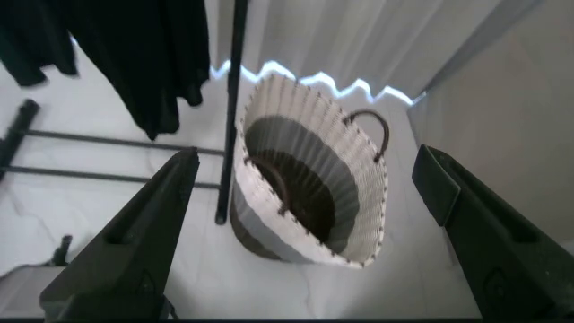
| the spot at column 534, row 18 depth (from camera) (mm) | 971 |
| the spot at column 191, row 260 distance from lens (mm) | 916 |
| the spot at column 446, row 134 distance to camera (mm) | 1254 |
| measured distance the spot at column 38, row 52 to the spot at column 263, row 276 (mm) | 805 |
